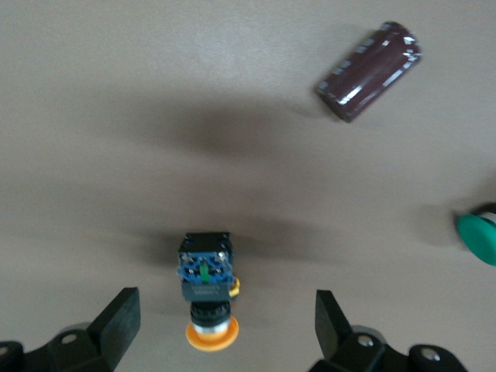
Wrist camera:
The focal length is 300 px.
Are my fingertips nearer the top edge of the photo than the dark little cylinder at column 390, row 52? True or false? False.
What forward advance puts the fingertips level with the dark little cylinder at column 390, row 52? About 1.0 centimetres.
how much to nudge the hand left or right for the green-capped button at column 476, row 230 It's 16.4 centimetres right.
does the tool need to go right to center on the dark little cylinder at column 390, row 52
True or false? True.
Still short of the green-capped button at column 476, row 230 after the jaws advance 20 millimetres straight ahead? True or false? True.
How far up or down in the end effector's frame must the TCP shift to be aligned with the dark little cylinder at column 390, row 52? You'd move 13.2 centimetres up.
